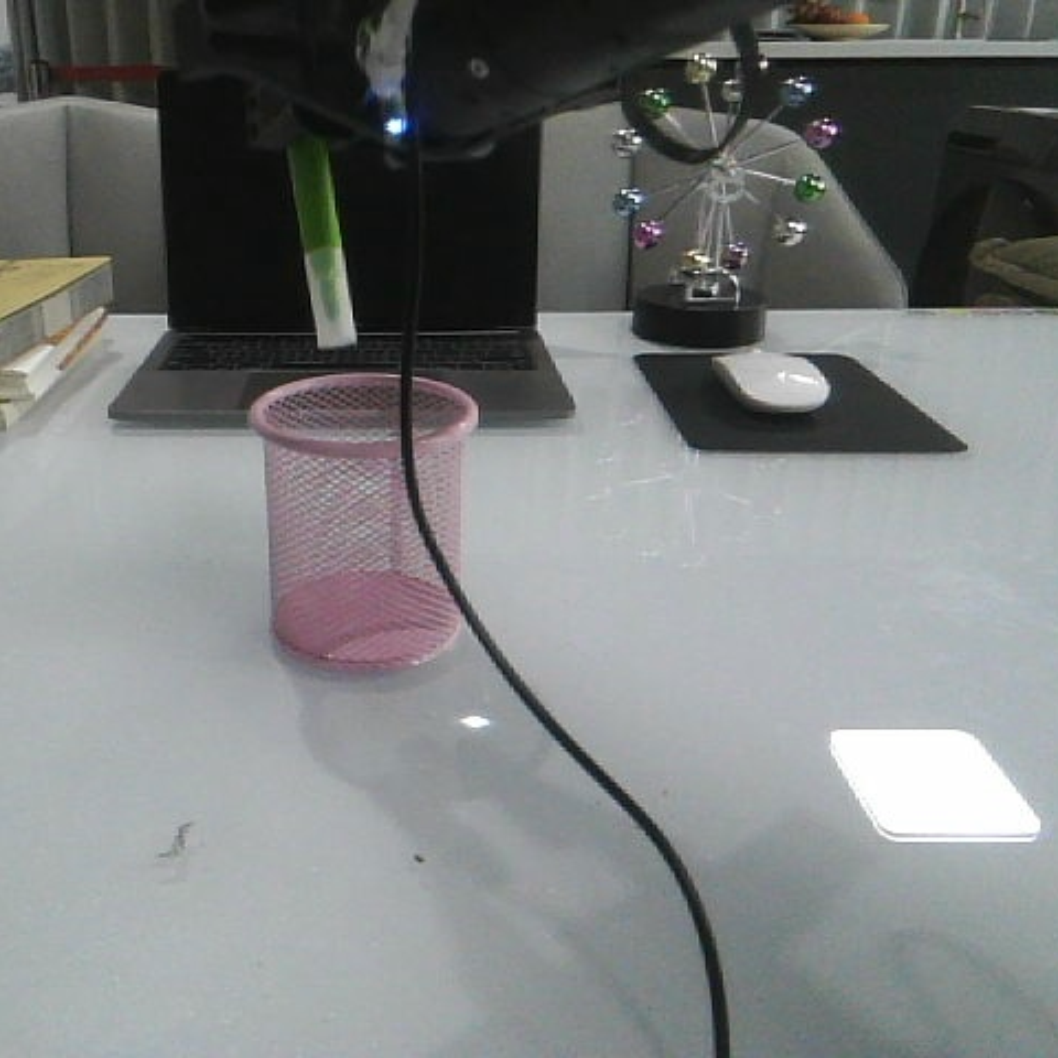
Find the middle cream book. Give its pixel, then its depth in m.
(20, 380), 0.697 m
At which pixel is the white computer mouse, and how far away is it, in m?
(759, 380), 0.703 m
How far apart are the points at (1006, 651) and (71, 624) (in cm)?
39.4
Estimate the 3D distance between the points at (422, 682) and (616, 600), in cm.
11.1
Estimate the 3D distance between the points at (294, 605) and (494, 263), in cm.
51.9
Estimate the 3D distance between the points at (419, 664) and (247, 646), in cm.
7.6
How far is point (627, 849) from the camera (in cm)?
34.3
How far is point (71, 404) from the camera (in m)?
0.76
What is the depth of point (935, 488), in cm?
60.6
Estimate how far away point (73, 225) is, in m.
1.25
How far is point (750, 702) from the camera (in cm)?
41.7
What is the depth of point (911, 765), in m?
0.38
